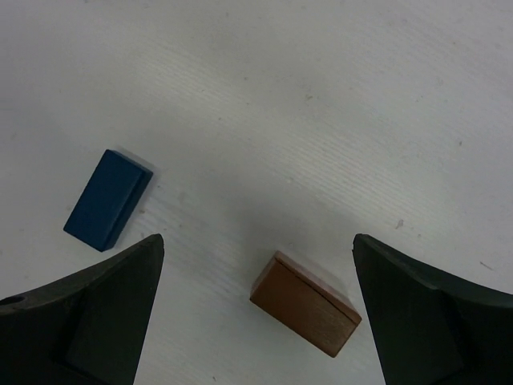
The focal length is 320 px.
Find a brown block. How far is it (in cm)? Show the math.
Pixel: (304, 303)
Endpoints: (261, 273), (349, 334)
Size in the image = √((349 - 261)² + (334 - 273)²) = 107 px
Real size ≈ 6.0 cm
Distance from the camera = focal length · real size / size in the image = 320 · 6.0 / 107 = 17.9 cm
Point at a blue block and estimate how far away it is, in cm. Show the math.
Pixel: (108, 199)
Endpoints: (85, 242), (131, 159)
Size in the image = √((131 - 85)² + (242 - 159)²) = 95 px
Real size ≈ 5.9 cm
Distance from the camera = focal length · real size / size in the image = 320 · 5.9 / 95 = 19.9 cm
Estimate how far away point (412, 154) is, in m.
0.202
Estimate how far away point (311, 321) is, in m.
0.177
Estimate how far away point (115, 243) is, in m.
0.210
